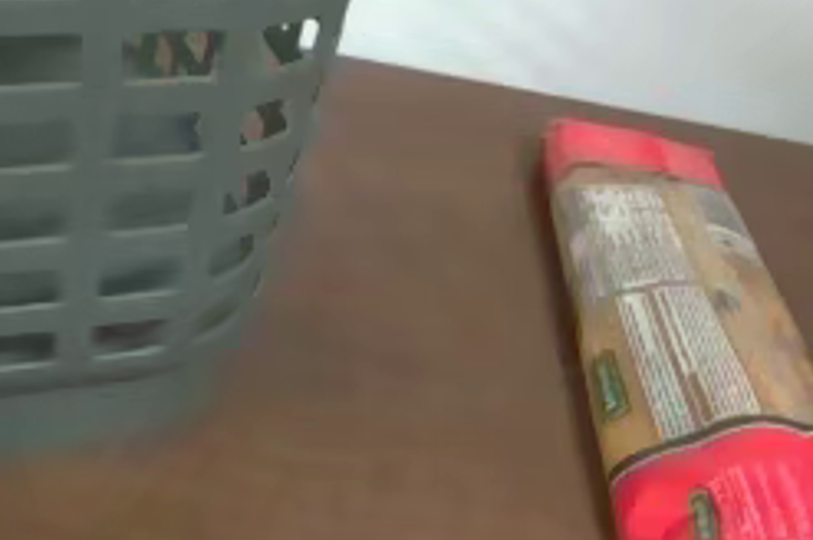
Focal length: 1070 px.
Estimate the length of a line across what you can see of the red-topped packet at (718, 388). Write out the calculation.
Real span ≈ 7.4 cm
Endpoints: (593, 410), (811, 373)
Span in pixels = √((811 - 593)² + (410 - 373)²) = 221 px
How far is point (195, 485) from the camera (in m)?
0.33
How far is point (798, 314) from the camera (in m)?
0.46
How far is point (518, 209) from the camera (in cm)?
50.4
